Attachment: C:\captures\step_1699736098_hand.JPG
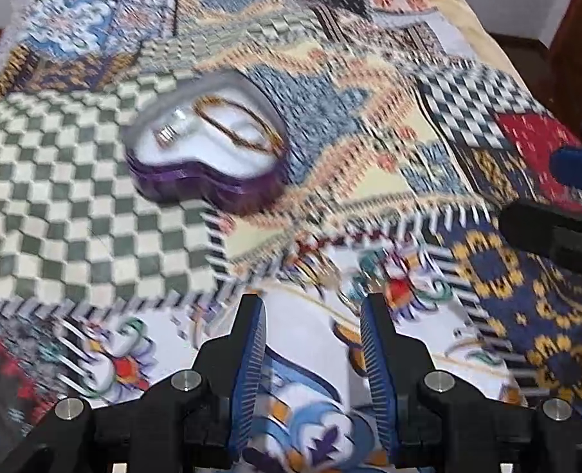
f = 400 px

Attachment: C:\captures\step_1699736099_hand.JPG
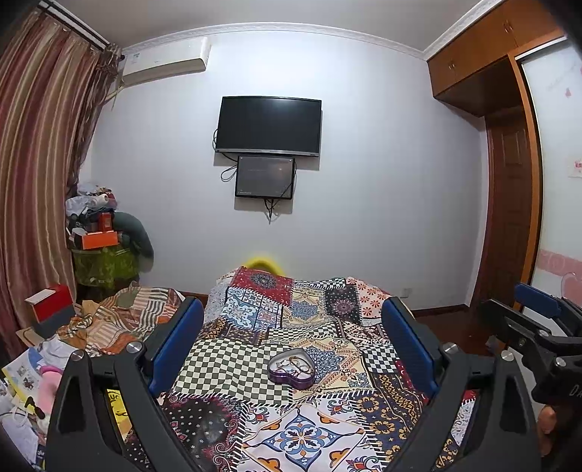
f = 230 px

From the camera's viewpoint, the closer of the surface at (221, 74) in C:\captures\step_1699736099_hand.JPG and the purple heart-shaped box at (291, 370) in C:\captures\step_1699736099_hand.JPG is the purple heart-shaped box at (291, 370) in C:\captures\step_1699736099_hand.JPG.
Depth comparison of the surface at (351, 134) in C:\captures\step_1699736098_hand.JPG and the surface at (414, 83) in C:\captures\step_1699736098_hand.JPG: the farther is the surface at (414, 83) in C:\captures\step_1699736098_hand.JPG.
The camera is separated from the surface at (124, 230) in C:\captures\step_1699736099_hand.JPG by 53.8 inches.
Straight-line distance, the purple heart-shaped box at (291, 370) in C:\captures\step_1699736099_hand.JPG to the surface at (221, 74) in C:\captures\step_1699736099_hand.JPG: 78.5 inches.
